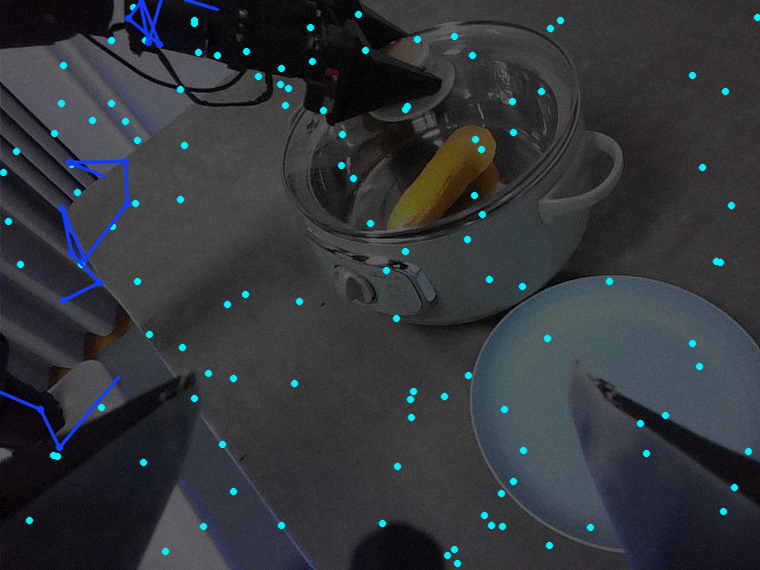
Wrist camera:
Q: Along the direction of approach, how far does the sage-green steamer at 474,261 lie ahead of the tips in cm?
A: 24.6 centimeters ahead.
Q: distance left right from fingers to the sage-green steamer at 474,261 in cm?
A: It comes to 6.1 centimeters to the right.
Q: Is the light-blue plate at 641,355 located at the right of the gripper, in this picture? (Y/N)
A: Y
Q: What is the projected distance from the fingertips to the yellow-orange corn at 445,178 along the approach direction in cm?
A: 34.6 centimeters.
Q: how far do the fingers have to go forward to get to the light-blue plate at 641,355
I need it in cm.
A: Still 23.8 centimeters.
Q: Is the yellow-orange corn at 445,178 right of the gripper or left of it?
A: It's right for the yellow-orange corn at 445,178.
